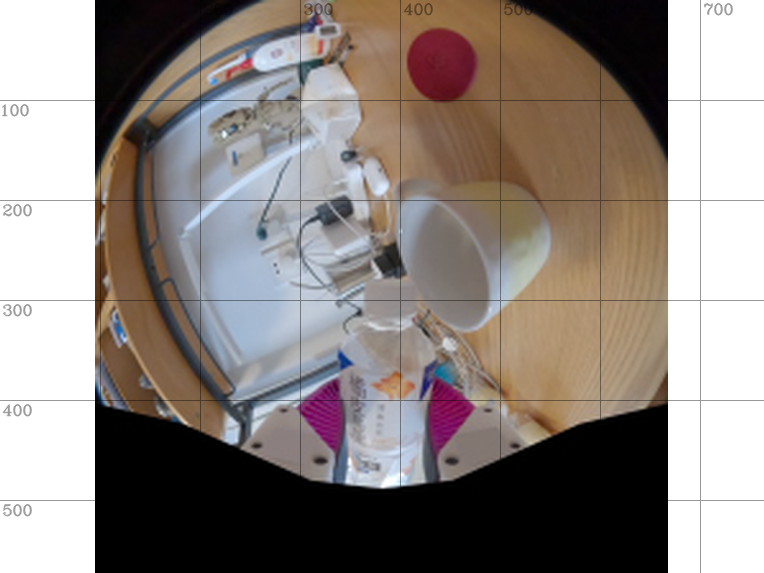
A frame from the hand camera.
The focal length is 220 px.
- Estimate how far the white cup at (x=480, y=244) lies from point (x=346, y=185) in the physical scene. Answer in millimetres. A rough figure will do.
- approximately 340 mm
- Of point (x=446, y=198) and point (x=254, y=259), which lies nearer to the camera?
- point (x=446, y=198)
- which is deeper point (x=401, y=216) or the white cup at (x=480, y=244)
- point (x=401, y=216)
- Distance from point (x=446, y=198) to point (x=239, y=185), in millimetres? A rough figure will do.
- approximately 423 mm
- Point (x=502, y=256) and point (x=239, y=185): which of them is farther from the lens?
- point (x=239, y=185)
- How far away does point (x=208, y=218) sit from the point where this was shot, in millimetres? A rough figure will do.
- approximately 378 mm
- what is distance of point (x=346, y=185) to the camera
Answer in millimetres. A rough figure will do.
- approximately 371 mm
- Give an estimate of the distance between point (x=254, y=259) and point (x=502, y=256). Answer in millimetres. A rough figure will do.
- approximately 494 mm
